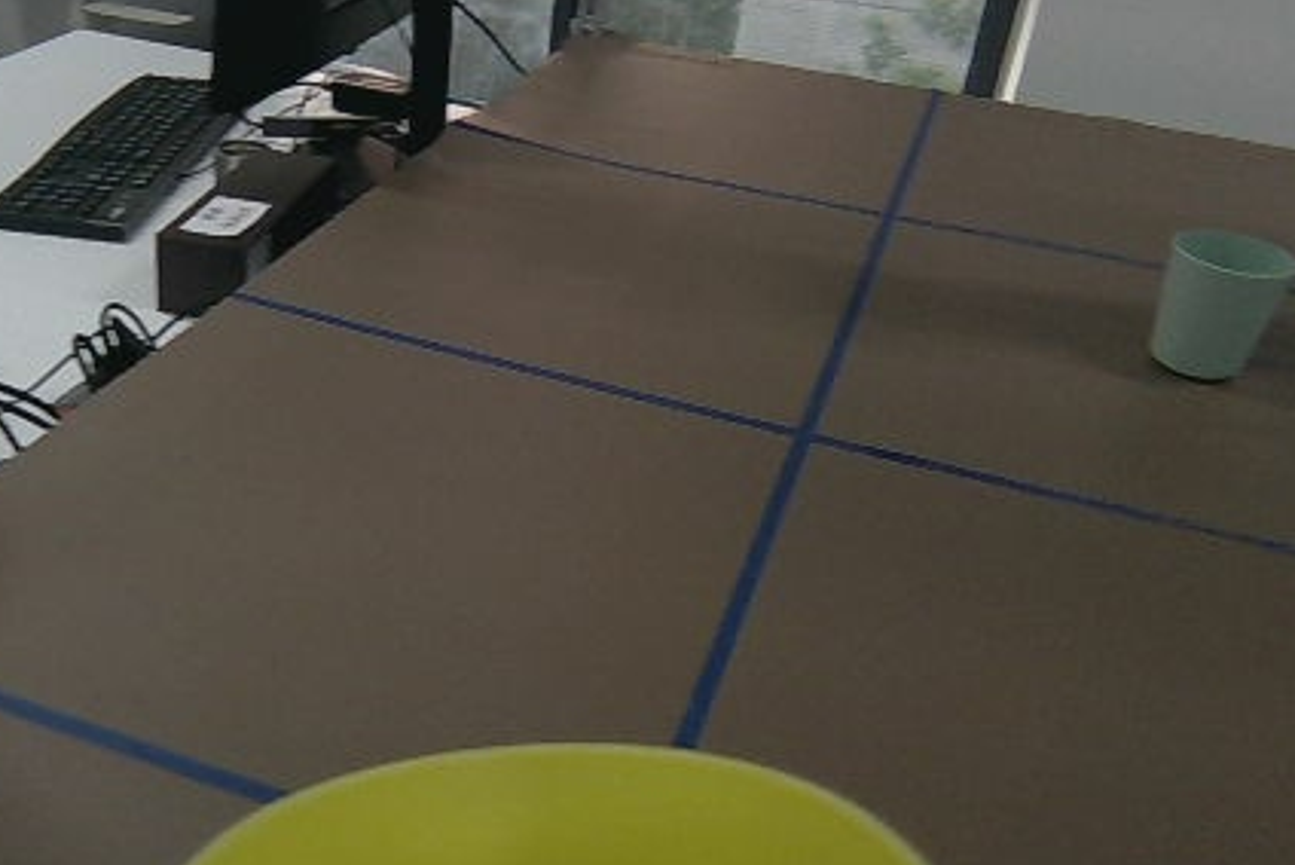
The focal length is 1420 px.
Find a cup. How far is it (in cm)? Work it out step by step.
Pixel: (1226, 282)
Edge pixels: (1196, 376), (1242, 237)
Size in the image = sqrt((1242 - 1196)^2 + (376 - 237)^2) = 146 px
True size ≈ 10.3 cm
Distance from the camera = focal length * true size / size in the image = 1420 * 10.3 / 146 = 100.2 cm
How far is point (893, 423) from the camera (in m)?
0.877
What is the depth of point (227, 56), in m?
1.163
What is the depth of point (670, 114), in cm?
137.7
